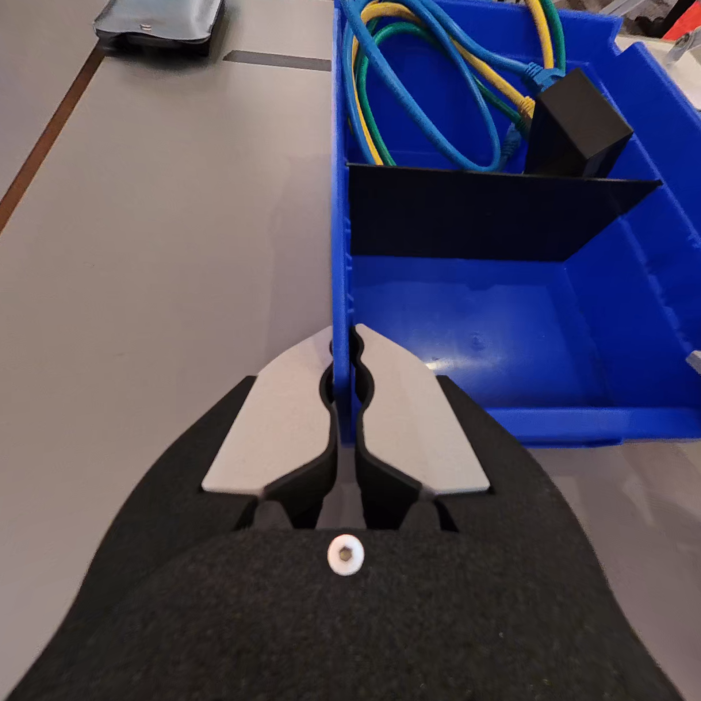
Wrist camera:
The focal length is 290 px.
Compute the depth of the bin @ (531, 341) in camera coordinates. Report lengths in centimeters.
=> 21.9 cm
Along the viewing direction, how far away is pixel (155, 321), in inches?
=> 8.0 in
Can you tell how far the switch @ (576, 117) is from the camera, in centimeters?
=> 16.8 cm
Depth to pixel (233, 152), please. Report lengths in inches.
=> 10.9 in
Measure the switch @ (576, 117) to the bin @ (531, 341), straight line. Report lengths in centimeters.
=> 13.6 cm
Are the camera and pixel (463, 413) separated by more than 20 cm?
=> no
